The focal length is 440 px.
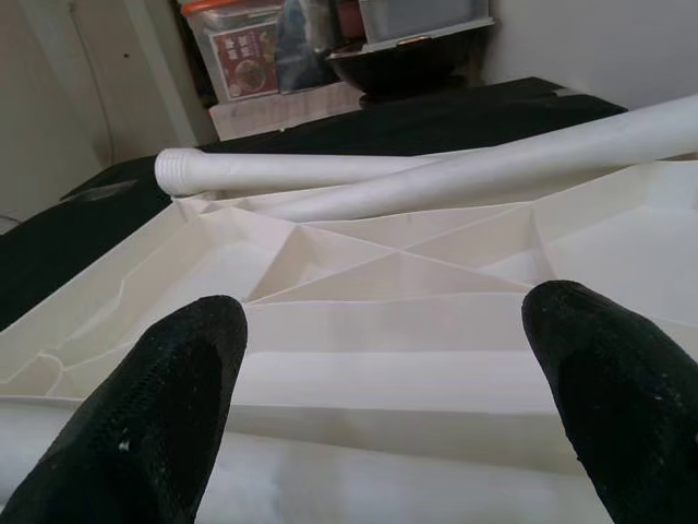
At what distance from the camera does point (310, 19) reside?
4.057 ft

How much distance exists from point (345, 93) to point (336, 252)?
1093 mm

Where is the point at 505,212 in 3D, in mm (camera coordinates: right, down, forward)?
(105, -30, 297)

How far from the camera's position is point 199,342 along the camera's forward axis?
0.078 m

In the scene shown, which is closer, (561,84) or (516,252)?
(516,252)

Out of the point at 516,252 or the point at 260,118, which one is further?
the point at 260,118

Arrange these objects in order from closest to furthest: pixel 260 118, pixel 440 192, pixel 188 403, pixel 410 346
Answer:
pixel 188 403 → pixel 410 346 → pixel 440 192 → pixel 260 118

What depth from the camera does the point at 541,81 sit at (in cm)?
73.0

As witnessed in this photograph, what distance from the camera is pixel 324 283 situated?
0.882ft

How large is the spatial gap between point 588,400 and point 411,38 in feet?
3.161

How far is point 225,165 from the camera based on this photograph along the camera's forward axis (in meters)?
0.450

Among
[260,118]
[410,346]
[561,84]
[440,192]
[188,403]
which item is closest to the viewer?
[188,403]

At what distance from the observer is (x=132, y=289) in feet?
1.123

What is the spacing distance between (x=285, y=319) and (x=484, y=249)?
0.450ft

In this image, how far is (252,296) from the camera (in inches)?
11.08

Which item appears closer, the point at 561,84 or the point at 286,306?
the point at 286,306

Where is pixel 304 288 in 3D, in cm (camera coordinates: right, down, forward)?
(-2.5, 1.8, 26.2)

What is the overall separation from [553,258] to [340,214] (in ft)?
0.554

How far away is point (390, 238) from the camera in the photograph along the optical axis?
0.326 meters

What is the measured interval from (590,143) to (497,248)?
0.334 feet

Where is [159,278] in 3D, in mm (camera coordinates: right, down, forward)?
(-153, 17, 363)

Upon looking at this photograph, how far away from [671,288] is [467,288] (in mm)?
109

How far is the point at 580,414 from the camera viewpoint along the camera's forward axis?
8.1cm
